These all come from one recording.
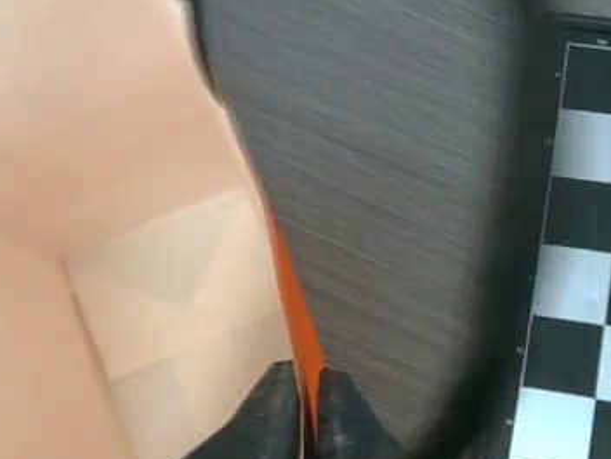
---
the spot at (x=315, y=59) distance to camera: 42.8 cm
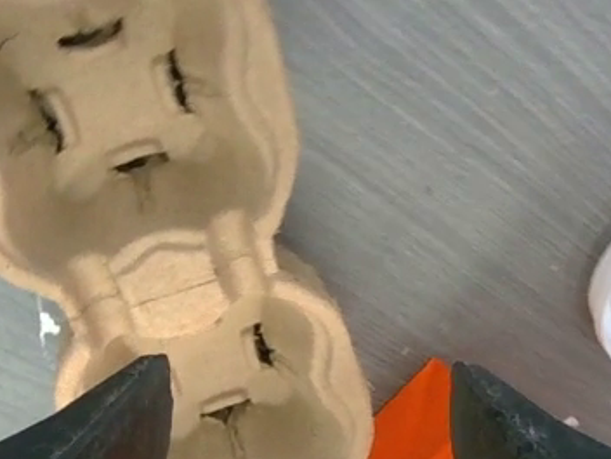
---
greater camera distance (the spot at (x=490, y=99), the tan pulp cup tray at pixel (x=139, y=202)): The spot at (x=490, y=99)
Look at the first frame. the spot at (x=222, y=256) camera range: 39.8 cm
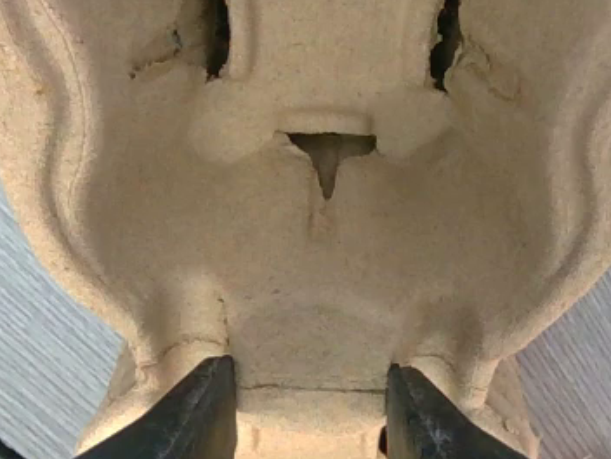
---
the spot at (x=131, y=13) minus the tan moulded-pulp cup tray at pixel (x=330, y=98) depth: -3.2 cm
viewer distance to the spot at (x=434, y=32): 15.3 cm
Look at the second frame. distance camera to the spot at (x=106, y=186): 26.4 cm
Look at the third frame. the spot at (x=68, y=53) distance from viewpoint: 11.1 cm
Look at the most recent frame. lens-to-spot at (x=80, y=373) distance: 25.5 cm
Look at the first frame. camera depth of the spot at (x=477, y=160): 40.3 cm
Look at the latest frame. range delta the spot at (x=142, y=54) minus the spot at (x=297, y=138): -3.3 cm
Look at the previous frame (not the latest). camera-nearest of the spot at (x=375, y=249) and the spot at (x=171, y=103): The spot at (x=171, y=103)
